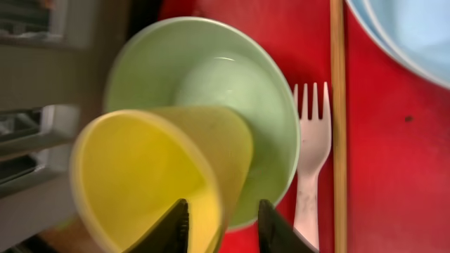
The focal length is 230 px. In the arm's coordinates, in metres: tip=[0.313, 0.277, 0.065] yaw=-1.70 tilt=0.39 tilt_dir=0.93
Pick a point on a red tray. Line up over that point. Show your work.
Red tray: pixel (397, 105)
Going straight down, the gripper lands at: (222, 209)
Offset right in the image ≈ 0.077 m
Offset up in the image ≈ 0.039 m
Image right, in the arm's axes = (cos(yaw), sin(yaw)) = (cos(-1.70), sin(-1.70)) = (-0.129, -0.992)
Image up, in the arm's axes = (-sin(yaw), cos(yaw)) = (0.992, -0.129)
Move = offset right * image right + offset up * image up = 0.077 * (-0.129, -0.992) + 0.039 * (0.992, -0.129) = (0.029, -0.081) m
Goal = tip + move = (0.313, 0.277) + (0.029, -0.081) = (0.342, 0.196) m
Distance to move = sqrt(0.029^2 + (-0.081)^2) = 0.086 m
Already lined up (within 0.02 m)? 0.086 >= 0.02, so no
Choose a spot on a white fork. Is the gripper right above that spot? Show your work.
White fork: pixel (316, 126)
Going straight down, the gripper lands at: (222, 209)
Offset right in the image ≈ 0.036 m
Offset up in the image ≈ 0.023 m
Image right, in the arm's axes = (cos(yaw), sin(yaw)) = (cos(-1.70), sin(-1.70)) = (-0.129, -0.992)
Image up, in the arm's axes = (-sin(yaw), cos(yaw)) = (0.992, -0.129)
Move = offset right * image right + offset up * image up = 0.036 * (-0.129, -0.992) + 0.023 * (0.992, -0.129) = (0.018, -0.039) m
Goal = tip + move = (0.313, 0.277) + (0.018, -0.039) = (0.331, 0.238) m
Distance to move = sqrt(0.018^2 + (-0.039)^2) = 0.043 m
Lined up (within 0.02 m)? 0.043 >= 0.02, so no
